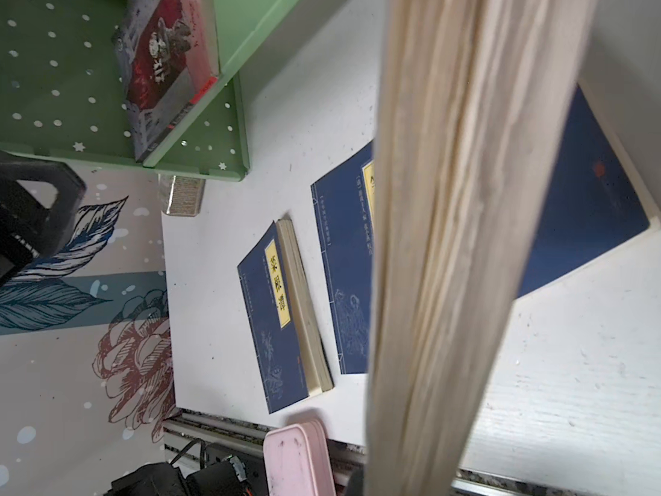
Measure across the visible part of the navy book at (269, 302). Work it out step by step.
Real size ≈ 18.2 cm
Edge pixels: (256, 243), (291, 403)
Apparent size = √((291 - 256)² + (403 - 243)²) = 164 px
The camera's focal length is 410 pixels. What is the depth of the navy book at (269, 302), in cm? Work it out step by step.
Depth = focal length × real size / apparent size = 410 × 18.2 / 164 = 45.5 cm
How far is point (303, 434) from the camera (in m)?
0.418
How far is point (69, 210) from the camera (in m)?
0.213
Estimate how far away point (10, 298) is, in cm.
65.3
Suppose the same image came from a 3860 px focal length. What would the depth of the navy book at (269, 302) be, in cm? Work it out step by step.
Depth = focal length × real size / apparent size = 3860 × 18.2 / 164 = 428.4 cm
